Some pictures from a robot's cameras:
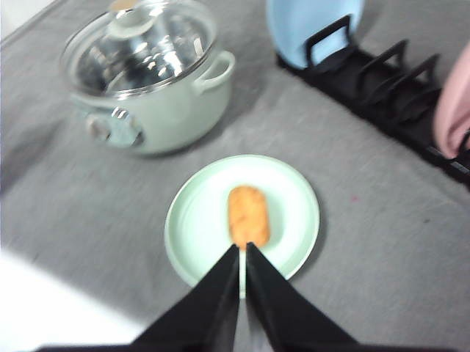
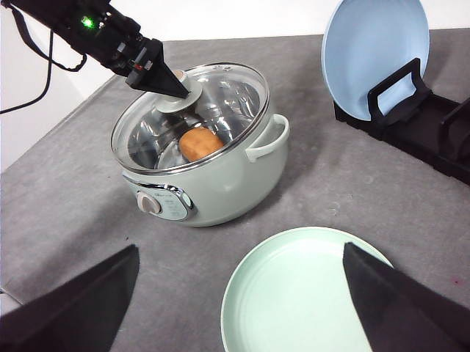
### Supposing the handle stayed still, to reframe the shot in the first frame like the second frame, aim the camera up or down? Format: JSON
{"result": "up"}

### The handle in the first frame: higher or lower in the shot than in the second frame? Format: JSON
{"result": "higher"}

